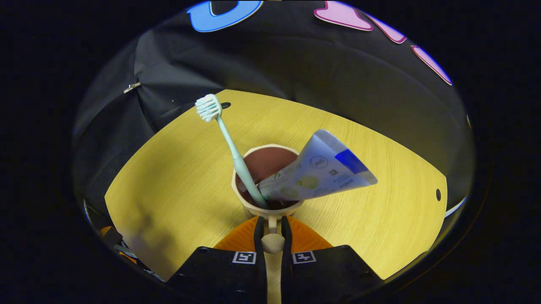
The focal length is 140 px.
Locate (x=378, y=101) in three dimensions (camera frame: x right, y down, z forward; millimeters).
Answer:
(278, -160, 240)

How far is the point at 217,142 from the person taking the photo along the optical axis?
1.074ft

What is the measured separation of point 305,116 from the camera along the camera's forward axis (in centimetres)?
37.7

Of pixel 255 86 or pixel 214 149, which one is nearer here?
pixel 214 149

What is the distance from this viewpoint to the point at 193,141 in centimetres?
33.8

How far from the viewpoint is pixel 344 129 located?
33.3 cm

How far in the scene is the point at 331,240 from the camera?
0.169 m

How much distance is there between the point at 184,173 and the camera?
0.269 metres

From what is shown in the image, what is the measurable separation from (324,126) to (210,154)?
0.305m

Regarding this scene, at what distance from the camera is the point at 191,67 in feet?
1.326

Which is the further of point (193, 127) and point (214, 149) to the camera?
point (193, 127)

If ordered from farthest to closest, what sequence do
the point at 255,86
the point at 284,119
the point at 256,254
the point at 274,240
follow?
the point at 255,86
the point at 284,119
the point at 274,240
the point at 256,254

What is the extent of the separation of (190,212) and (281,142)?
264mm

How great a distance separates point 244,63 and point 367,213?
566 mm

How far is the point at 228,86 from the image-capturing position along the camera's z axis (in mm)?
503

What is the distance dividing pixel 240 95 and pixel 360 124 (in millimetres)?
458

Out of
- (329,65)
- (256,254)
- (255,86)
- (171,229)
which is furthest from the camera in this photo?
(255,86)

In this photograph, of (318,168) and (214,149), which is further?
(214,149)

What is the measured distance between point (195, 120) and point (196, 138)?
0.115m

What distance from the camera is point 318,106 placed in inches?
15.40

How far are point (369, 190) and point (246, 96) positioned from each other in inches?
20.81

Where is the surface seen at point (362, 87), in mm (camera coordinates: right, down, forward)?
(228, -193, 239)

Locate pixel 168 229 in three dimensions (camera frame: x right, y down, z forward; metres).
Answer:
(-0.209, 0.170, 0.177)
